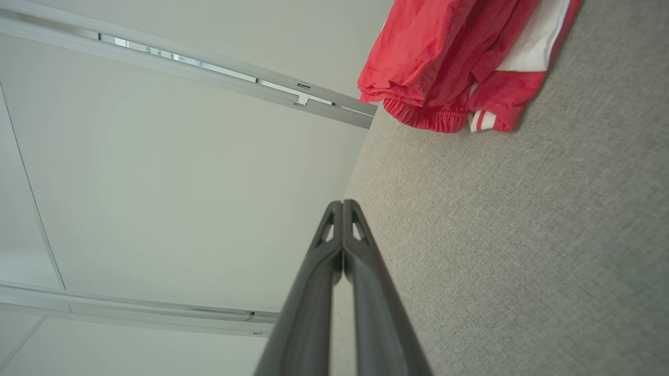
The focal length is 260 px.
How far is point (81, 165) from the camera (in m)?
0.716
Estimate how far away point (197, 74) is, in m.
0.648
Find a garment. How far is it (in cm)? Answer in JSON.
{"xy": [449, 68], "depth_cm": 18.0}
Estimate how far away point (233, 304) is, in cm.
114.0
